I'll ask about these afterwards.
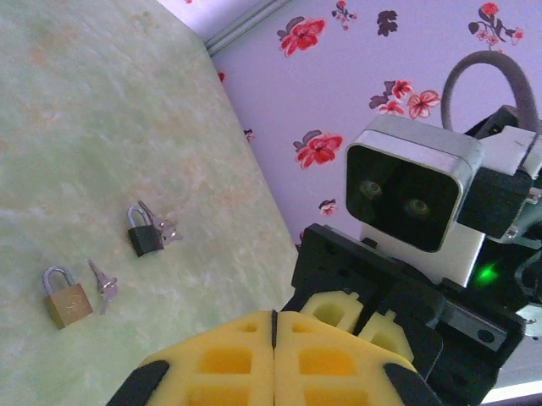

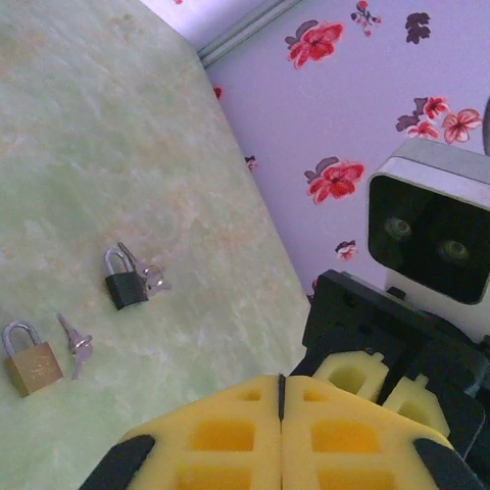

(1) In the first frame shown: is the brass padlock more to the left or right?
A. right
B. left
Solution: B
